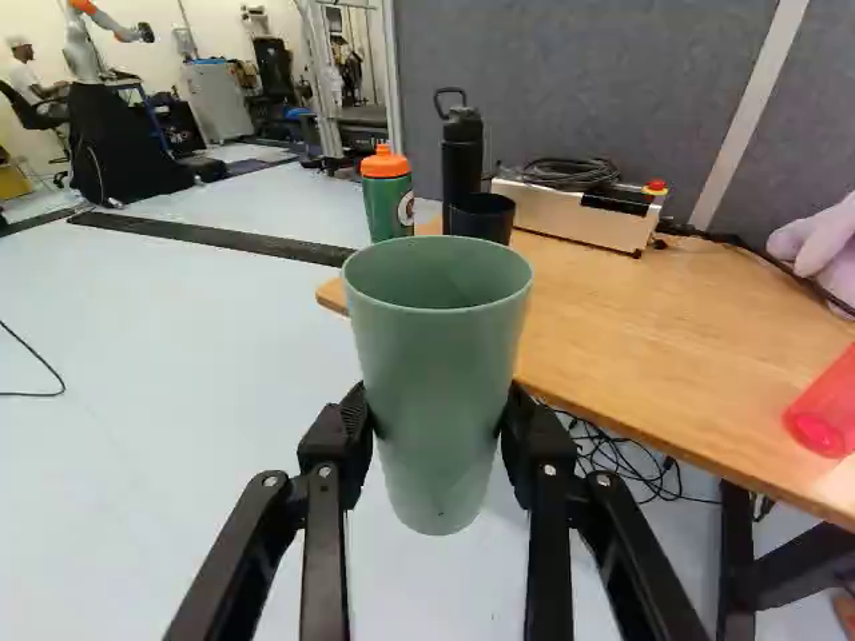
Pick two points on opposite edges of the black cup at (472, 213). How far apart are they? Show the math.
Real size ≈ 8.7 cm
Edge pixels: (446, 208), (513, 222)
Size in pixels = √((513 − 446)² + (222 − 208)²) = 68 px
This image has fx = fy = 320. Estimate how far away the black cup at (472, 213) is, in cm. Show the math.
Distance from the camera = focal length × real size / size in pixels = 320 × 8.7 / 68 = 40.9 cm
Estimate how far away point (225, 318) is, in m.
1.595
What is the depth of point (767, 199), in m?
0.630
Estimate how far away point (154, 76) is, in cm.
435.0
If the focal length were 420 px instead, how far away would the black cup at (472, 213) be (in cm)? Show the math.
Distance from the camera = focal length × real size / size in pixels = 420 × 8.7 / 68 = 53.7 cm
